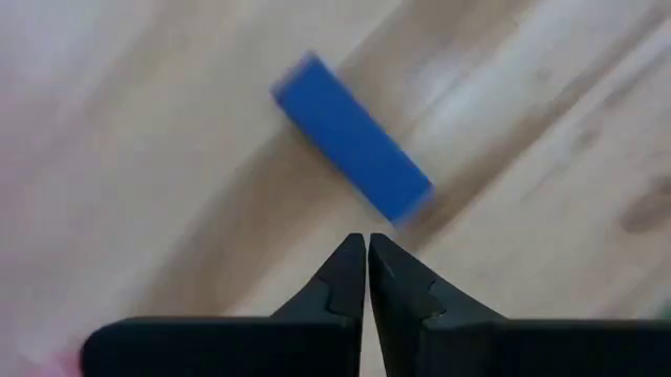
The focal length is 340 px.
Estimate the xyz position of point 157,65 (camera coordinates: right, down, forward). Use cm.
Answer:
(-8.1, -5.7, 15.2)

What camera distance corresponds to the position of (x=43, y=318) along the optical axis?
0.167m

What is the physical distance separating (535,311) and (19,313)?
0.258 metres

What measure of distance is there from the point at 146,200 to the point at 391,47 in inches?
5.29

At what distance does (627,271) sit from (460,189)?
9.7 cm

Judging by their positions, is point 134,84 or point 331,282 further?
point 134,84

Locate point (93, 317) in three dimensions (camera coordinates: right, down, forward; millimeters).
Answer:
(-122, 63, 168)

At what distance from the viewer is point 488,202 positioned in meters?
0.164

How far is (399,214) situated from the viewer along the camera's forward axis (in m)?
0.159

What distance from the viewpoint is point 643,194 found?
165 mm

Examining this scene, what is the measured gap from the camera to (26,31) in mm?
148

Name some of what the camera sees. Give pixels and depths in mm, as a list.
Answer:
- single blue block (351, 138): 153 mm

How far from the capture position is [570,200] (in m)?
0.164

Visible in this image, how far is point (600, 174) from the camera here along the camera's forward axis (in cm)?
16.3

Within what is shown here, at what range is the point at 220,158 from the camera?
158 mm

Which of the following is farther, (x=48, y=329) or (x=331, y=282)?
(x=48, y=329)
